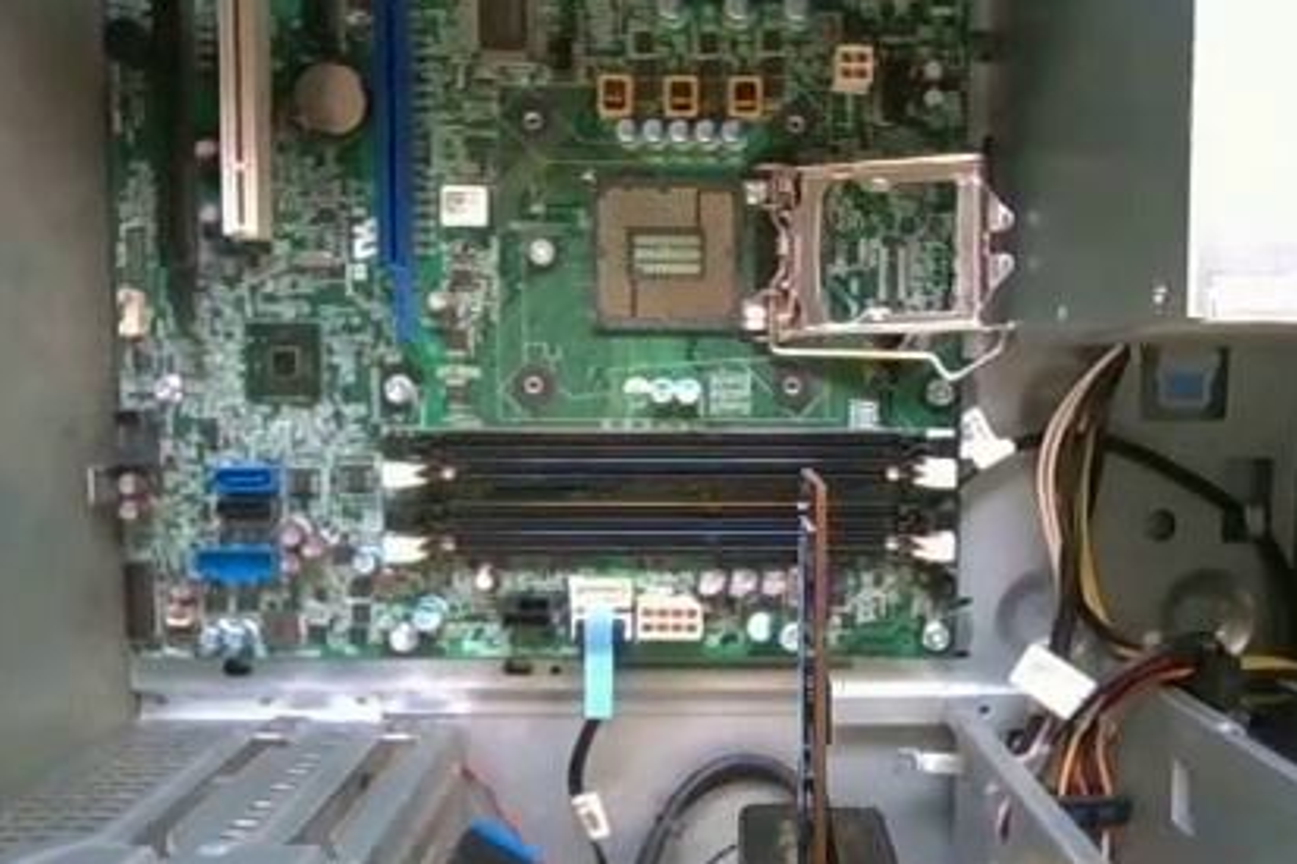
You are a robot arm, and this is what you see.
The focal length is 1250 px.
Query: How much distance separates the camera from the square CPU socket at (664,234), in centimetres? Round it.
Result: 36 cm
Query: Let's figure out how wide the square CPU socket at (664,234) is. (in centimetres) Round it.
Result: 4 cm
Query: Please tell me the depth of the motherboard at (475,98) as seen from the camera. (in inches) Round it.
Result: 14 in
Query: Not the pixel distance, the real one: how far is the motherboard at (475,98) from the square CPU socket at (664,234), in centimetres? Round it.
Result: 7 cm
